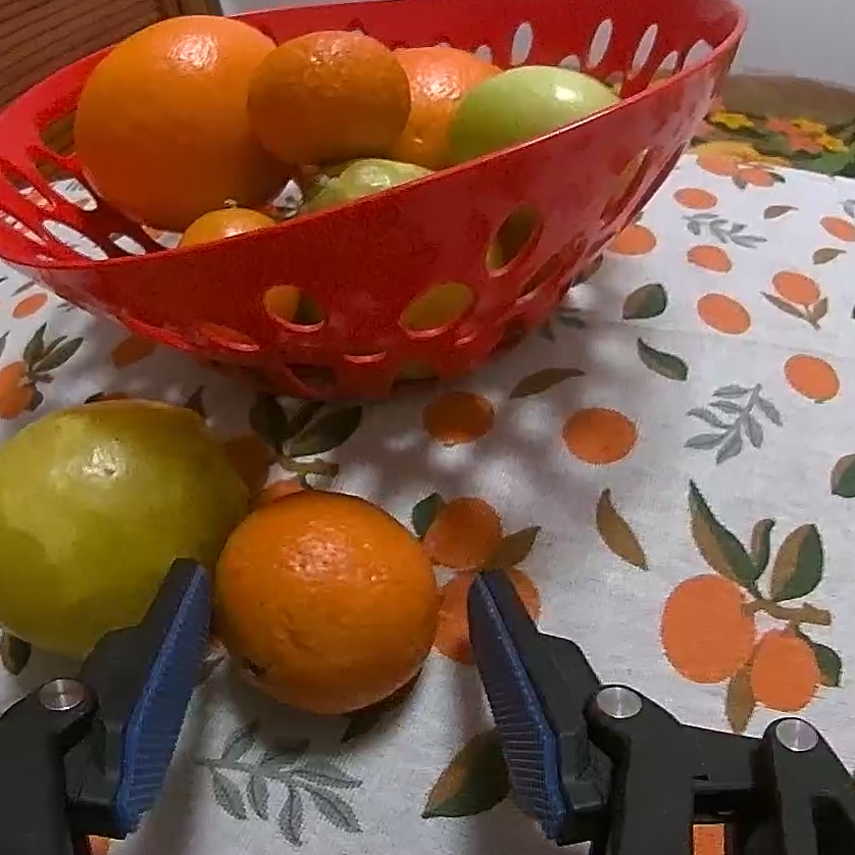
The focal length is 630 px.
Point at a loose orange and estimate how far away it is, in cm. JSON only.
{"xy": [328, 601], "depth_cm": 10.5}
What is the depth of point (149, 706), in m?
0.08
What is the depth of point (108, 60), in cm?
18.3
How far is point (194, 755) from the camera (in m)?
0.13
